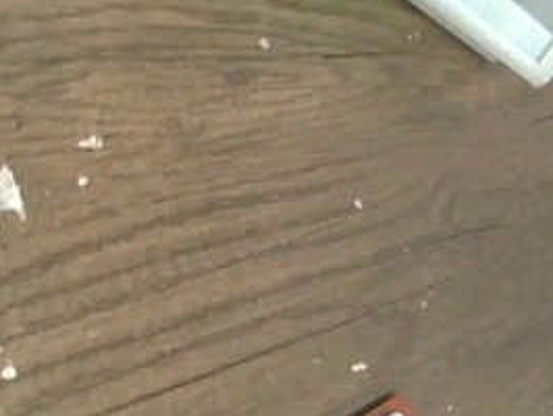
Please report the distance between the lens and the point at [7, 1]. (Unit: millimeters)
Answer:
about 288mm
What is the depth value of the point at [323, 250], in millimeters?
Answer:
about 358mm
How far into the scene is the point at [371, 344], counting from the camera, in millimeters?
Answer:
about 359mm
For this image, is the camera closer to the point at [385, 267] or not, when compared with the point at [115, 244]? (Y/N)
Answer:
N
Give the depth of the point at [235, 88] relative to the camera. (Unit: millimeters)
Answer:
about 355mm
How far is the point at [235, 88] to the point at [7, 1], in millimeters?
Answer:
about 105mm
